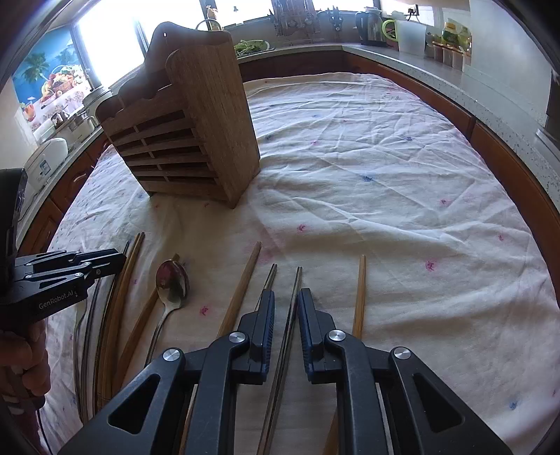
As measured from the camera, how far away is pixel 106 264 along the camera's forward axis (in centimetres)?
14.6

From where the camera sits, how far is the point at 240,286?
0.456 ft

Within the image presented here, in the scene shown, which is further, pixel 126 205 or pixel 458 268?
pixel 126 205

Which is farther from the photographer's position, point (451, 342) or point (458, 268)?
point (458, 268)

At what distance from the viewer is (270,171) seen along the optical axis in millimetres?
204

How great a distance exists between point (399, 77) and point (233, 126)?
0.54 meters

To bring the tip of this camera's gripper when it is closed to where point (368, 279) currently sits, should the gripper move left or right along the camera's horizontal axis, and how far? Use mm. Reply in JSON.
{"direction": "right", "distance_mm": 51}

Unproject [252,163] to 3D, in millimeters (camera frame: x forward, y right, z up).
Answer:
(195, -31, 73)

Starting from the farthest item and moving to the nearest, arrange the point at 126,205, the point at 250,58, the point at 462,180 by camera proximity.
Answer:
1. the point at 250,58
2. the point at 126,205
3. the point at 462,180

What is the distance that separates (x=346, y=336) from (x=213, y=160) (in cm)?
14.3

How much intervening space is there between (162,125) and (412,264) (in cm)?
20.3

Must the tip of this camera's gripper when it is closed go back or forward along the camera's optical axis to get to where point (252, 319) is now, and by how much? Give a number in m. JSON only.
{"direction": "back", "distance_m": 0.038}

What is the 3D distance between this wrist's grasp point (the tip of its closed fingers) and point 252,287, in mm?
24

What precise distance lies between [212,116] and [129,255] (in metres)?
0.15

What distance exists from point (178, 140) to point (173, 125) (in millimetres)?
14

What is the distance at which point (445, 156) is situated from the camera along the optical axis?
17.8 centimetres

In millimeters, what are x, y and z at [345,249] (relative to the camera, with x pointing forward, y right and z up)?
(141, 41, -6)

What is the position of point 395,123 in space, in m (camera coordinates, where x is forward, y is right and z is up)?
(0.229, 0.149, 0.157)

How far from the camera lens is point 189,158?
14.9 centimetres

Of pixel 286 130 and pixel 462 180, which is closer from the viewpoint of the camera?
pixel 462 180

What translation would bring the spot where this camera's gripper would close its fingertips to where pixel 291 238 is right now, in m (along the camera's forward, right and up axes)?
(0.025, 0.004, 0.038)

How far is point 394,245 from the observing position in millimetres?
135

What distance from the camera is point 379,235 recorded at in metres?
0.14

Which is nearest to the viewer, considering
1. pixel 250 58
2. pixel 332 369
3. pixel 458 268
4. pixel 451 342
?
pixel 332 369

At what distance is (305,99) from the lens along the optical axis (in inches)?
12.45

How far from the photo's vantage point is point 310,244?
0.15 m
